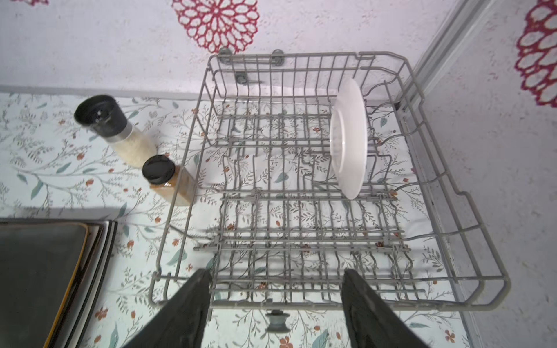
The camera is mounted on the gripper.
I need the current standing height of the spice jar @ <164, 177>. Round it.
11 cm
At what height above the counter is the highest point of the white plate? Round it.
18 cm
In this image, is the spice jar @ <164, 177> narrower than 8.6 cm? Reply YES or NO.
YES
